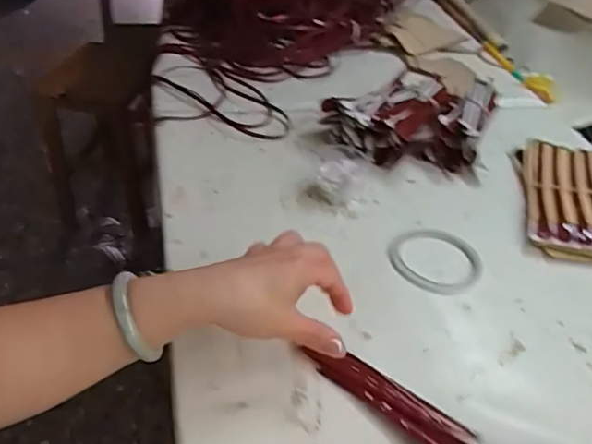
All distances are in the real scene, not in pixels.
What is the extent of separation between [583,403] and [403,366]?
150 mm

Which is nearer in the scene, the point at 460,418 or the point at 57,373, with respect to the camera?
the point at 57,373

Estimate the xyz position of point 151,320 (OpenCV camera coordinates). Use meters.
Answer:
(-0.105, 0.071, 0.368)

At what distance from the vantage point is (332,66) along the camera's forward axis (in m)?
0.862

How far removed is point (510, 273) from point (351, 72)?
43.9 centimetres

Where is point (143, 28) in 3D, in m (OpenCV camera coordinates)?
(-0.671, -0.852, 2.252)

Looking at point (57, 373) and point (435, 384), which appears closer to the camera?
point (57, 373)

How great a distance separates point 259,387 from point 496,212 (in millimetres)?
359

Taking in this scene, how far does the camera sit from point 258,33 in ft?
2.973

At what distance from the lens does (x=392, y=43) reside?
94.5cm

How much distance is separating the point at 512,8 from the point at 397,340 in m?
0.924

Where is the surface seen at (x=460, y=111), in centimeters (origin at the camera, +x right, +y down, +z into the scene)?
(22.1, -15.0, 72.5)

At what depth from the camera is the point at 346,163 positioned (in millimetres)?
625

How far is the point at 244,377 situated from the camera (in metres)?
0.439

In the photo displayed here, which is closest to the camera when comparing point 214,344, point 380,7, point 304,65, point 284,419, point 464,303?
point 284,419

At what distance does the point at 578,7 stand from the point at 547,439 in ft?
2.790

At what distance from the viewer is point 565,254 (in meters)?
0.579

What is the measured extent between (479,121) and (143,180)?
1.128m

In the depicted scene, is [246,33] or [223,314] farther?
[246,33]

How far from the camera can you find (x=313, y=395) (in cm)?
43.3

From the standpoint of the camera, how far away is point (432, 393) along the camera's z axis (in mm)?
444

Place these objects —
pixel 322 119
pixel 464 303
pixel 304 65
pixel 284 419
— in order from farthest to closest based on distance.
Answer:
1. pixel 304 65
2. pixel 322 119
3. pixel 464 303
4. pixel 284 419

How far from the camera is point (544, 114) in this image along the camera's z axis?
865 mm
